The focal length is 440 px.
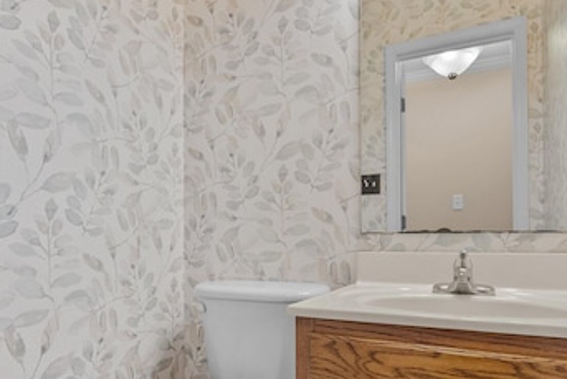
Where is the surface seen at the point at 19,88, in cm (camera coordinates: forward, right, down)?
(118, -71, -26)

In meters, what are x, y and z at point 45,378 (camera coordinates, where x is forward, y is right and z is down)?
(1.15, -0.67, 0.53)

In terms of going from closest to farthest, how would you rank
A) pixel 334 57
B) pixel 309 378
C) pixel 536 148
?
pixel 309 378, pixel 536 148, pixel 334 57

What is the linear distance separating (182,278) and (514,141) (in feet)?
4.11

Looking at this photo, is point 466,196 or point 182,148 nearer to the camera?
point 466,196

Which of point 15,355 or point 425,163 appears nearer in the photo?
point 15,355

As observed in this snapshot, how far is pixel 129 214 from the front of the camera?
1495mm

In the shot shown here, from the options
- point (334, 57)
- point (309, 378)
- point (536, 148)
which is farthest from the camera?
point (334, 57)

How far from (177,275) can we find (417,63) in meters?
1.15

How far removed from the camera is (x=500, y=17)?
56.3 inches

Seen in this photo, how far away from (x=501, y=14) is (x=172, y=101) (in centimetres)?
115

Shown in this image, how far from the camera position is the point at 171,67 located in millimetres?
1767

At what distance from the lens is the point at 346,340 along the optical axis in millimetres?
946

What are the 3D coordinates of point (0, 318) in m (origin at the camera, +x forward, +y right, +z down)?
(1.06, -0.73, 0.33)

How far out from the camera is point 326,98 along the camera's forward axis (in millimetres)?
1601

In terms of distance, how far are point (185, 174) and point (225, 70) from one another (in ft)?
1.42

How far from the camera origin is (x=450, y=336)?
0.86 m

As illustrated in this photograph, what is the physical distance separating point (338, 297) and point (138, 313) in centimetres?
76

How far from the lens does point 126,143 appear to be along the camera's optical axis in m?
1.51

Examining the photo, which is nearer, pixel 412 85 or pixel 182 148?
pixel 412 85

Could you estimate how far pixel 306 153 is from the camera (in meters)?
1.61

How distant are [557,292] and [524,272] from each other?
9 cm

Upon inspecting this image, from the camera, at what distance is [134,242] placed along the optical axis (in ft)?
4.94
